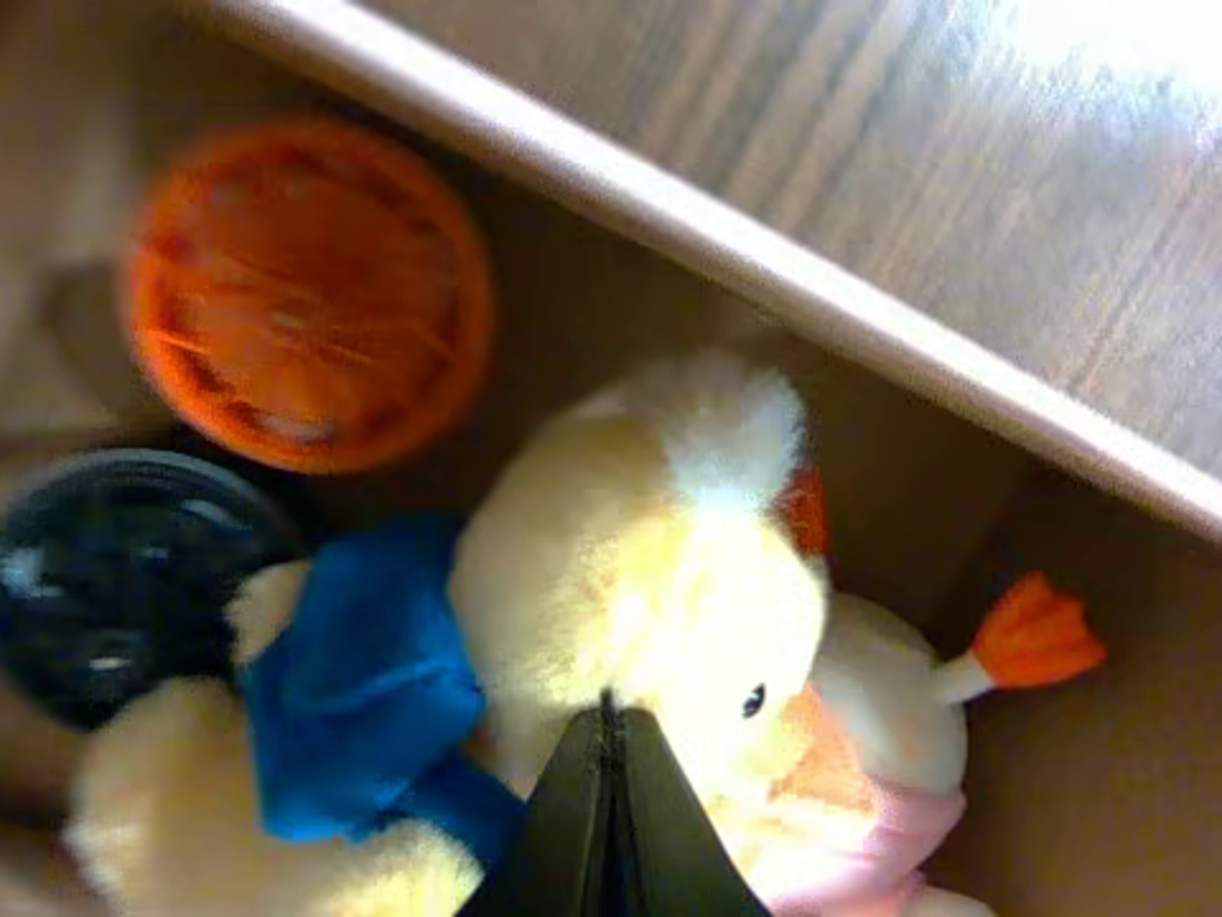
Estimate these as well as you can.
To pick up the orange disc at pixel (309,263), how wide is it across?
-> 5 cm
